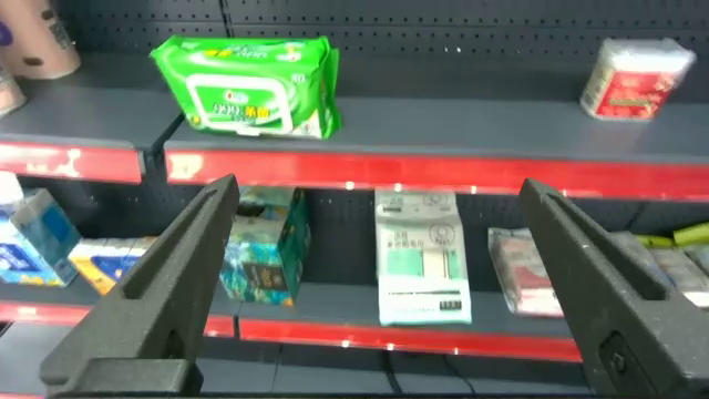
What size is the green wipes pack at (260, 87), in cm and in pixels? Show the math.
Physical size: about 20.1 cm
Edges: (169, 86), (334, 88)
Size in pixels = sqrt((334 - 169)^2 + (88 - 86)^2) = 165 px
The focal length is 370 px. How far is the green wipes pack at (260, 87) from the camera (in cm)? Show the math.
Depth = focal length * physical size / size in pixels = 370 * 20.1 / 165 = 45.1 cm
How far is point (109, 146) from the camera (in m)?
0.481
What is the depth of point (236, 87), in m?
0.425
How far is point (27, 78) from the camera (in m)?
0.631
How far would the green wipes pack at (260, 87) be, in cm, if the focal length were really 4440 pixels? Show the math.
Depth = focal length * physical size / size in pixels = 4440 * 20.1 / 165 = 540.9 cm
